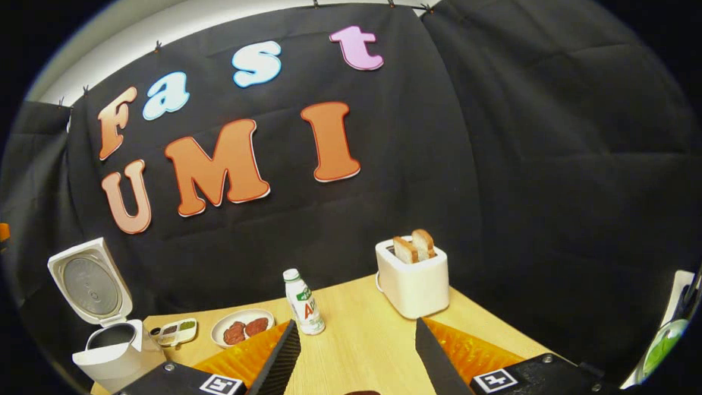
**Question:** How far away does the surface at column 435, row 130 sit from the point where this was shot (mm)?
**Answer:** 815 mm.

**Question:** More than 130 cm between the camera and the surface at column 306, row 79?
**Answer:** No.

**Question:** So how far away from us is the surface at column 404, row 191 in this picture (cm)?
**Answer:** 81.5 cm.

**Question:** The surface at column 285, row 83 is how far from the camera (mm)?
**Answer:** 713 mm.

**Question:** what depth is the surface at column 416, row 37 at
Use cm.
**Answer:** 77.6 cm.

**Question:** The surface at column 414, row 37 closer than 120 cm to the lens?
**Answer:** Yes.

